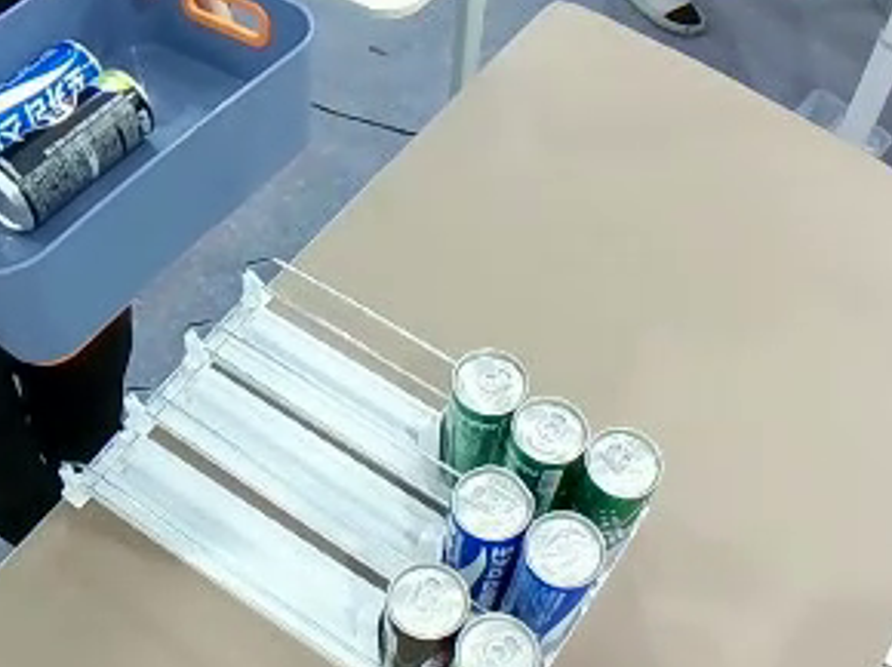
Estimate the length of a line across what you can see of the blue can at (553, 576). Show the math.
True size ≈ 4.6 cm
Edge pixels: (521, 563), (590, 591)
Size in pixels = √((590 − 521)² + (591 − 563)²) = 74 px
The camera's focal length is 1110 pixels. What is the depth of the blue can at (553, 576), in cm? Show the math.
Depth = focal length × true size ÷ size in pixels = 1110 × 4.6 ÷ 74 = 69.0 cm
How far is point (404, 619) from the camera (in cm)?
66.8
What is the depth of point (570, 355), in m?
0.90
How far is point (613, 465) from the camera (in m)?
0.69
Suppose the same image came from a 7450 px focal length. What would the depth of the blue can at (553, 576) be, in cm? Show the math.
Depth = focal length × true size ÷ size in pixels = 7450 × 4.6 ÷ 74 = 463.1 cm
